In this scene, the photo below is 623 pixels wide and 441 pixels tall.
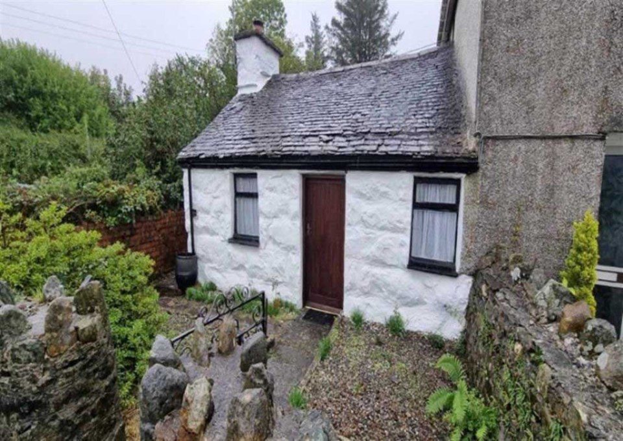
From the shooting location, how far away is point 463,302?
467cm

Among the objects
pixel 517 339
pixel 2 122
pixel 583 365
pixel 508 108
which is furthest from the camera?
pixel 2 122

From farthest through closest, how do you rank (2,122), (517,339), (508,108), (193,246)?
(2,122) > (193,246) > (508,108) > (517,339)

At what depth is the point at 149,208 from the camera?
7344 mm

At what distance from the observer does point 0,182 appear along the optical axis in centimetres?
543

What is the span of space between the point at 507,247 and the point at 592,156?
1420 millimetres

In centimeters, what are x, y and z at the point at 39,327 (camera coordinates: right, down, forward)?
(-226, 89, 256)

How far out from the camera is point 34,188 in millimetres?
5586

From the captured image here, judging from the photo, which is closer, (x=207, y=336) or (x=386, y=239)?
(x=207, y=336)

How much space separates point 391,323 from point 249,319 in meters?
2.63

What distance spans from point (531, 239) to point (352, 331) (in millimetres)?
2955

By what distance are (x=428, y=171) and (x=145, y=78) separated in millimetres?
13344

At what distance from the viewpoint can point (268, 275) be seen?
21.1 feet

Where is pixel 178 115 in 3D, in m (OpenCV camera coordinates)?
(-4.09, -3.22, 9.42)

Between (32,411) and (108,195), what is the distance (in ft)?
16.1

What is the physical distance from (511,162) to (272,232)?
420 centimetres

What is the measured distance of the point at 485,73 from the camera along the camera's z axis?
407cm

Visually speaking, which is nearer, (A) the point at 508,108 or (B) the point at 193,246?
(A) the point at 508,108

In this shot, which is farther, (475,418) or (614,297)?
(614,297)

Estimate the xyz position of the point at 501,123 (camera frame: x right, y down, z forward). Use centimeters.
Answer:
(250, -127, 405)

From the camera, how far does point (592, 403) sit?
180 centimetres

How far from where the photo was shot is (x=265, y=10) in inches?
782

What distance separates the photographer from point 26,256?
11.6 feet
